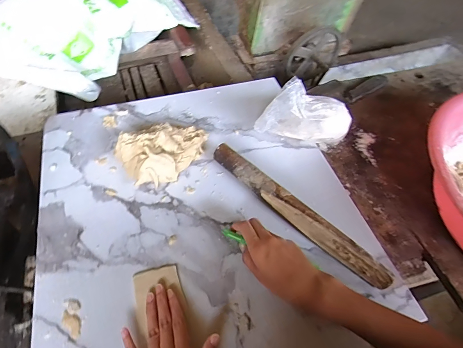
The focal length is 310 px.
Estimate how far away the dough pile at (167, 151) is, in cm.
52.4
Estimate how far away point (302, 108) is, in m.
0.52
